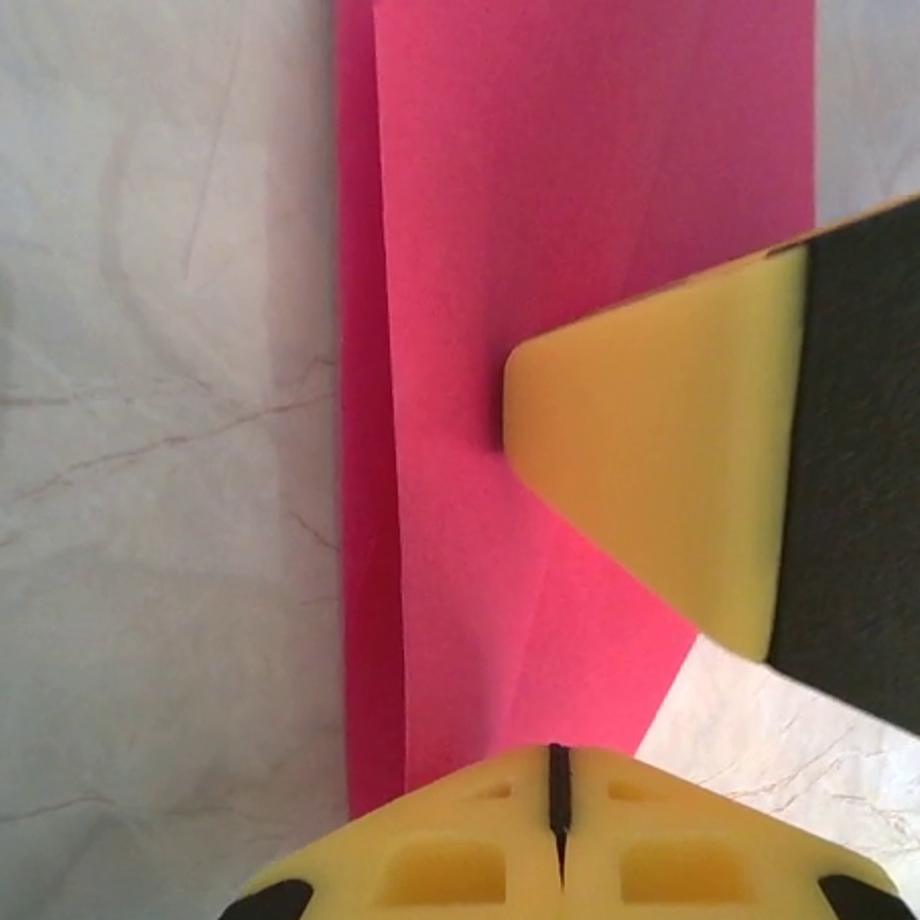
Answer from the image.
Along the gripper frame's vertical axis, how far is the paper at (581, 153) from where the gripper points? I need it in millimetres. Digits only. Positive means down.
-66
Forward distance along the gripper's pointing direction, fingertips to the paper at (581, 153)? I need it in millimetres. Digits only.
48
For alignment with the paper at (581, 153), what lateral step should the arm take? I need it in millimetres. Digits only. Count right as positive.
3
